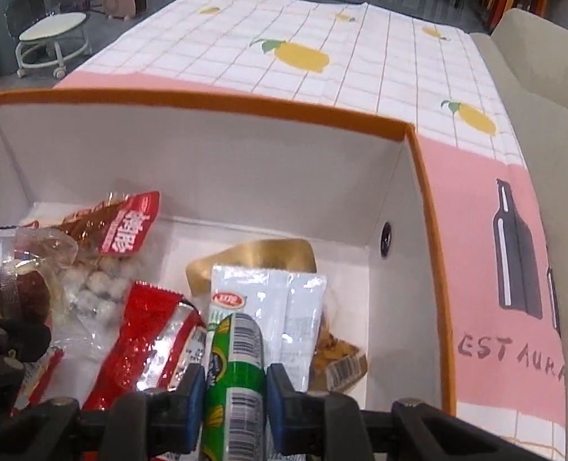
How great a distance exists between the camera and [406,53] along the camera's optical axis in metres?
0.62

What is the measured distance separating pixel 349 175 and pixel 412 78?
0.36 meters

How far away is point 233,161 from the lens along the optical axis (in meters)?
0.27

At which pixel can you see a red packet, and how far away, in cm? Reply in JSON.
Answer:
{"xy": [137, 351], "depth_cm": 21.9}

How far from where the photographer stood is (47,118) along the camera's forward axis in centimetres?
25.4

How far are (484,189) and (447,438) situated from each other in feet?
1.22

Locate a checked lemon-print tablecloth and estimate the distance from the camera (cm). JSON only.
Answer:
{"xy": [299, 48], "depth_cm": 57.5}

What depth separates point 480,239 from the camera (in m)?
0.34

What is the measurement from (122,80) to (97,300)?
1.130 ft

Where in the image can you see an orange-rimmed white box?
[434,210]

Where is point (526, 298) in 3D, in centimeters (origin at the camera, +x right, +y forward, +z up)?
(20.1, 30.1, -5.0)

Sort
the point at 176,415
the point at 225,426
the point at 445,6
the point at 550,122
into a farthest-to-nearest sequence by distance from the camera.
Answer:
the point at 445,6, the point at 550,122, the point at 225,426, the point at 176,415

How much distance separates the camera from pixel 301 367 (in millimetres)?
197

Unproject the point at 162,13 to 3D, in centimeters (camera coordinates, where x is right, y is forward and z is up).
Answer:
(-21.0, 67.7, 40.6)

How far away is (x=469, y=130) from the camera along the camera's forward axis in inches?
18.62

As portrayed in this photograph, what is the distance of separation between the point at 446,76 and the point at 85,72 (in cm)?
51.6

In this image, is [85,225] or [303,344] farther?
[85,225]

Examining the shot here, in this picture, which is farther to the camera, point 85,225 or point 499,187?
point 499,187

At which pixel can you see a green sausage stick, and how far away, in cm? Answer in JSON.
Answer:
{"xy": [238, 390], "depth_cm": 12.7}

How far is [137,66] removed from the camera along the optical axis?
506 mm

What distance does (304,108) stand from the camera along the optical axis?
0.24m

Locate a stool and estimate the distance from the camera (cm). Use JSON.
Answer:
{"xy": [53, 37], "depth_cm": 118.9}
